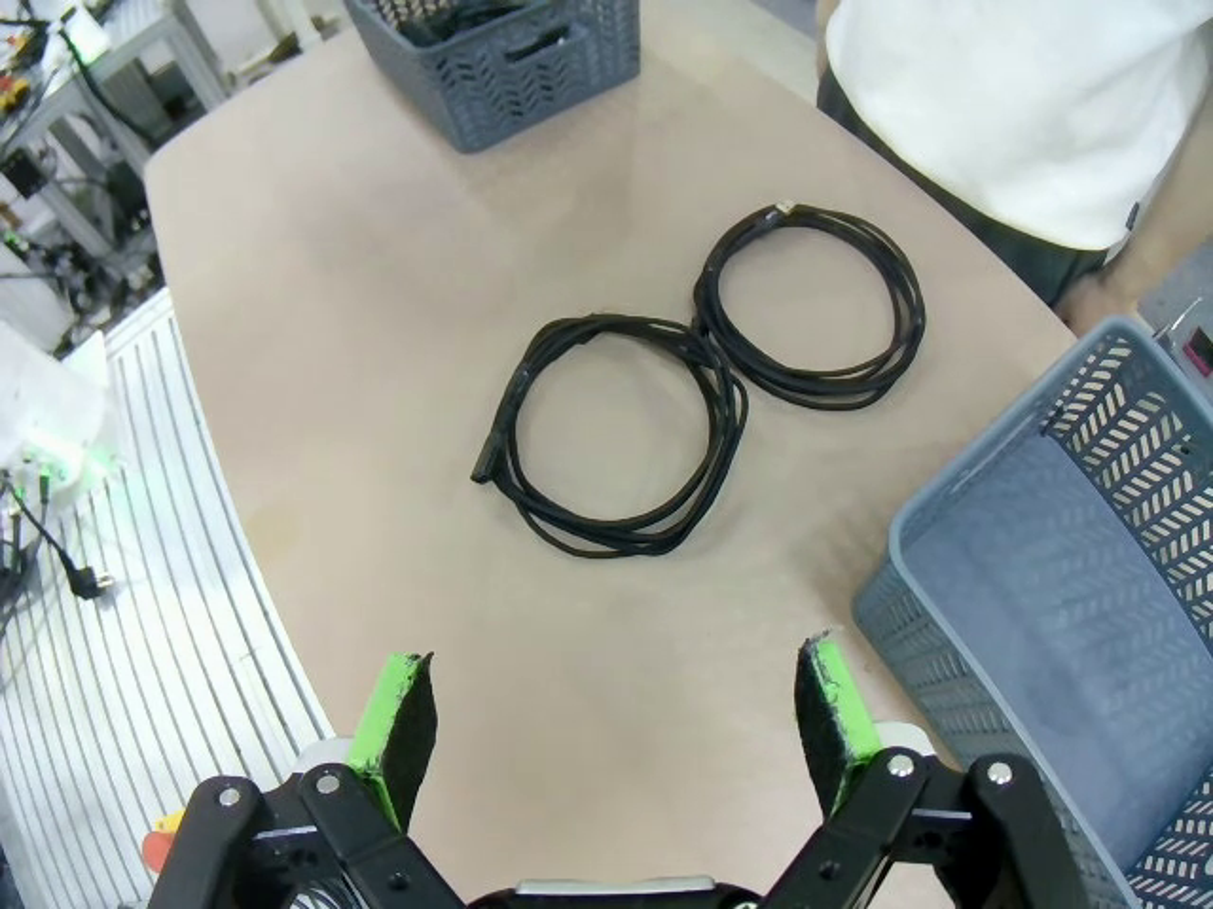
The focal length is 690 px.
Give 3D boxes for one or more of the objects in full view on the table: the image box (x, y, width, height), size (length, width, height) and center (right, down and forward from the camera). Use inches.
- coiled black cable: [472, 314, 277, 245], [6.5, 6.1, 1.1], [0.3, -0.7, 17.1] in
- coiled black cable: [694, 203, 233, 208], [6.8, 6.2, 0.7], [5.9, -4.4, 18.3] in

